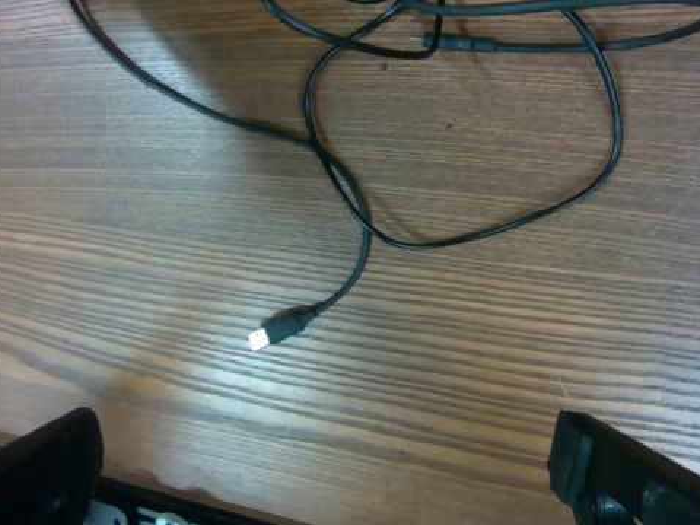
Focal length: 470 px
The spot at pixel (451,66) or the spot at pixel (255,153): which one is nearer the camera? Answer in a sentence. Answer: Comparing the spot at pixel (451,66) and the spot at pixel (255,153), the smaller distance from the camera belongs to the spot at pixel (451,66).
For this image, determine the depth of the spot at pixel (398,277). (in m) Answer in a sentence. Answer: The camera is separated from the spot at pixel (398,277) by 0.279 m.
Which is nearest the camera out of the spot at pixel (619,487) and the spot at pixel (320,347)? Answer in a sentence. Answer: Between the spot at pixel (619,487) and the spot at pixel (320,347), the one closer to the camera is the spot at pixel (619,487).
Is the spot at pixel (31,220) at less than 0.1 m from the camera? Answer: no
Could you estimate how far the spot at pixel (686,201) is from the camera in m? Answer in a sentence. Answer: The z-distance from the camera to the spot at pixel (686,201) is 0.229 m.
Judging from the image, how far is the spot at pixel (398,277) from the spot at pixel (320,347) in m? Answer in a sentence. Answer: A straight line from the spot at pixel (398,277) to the spot at pixel (320,347) would be 0.072 m long.
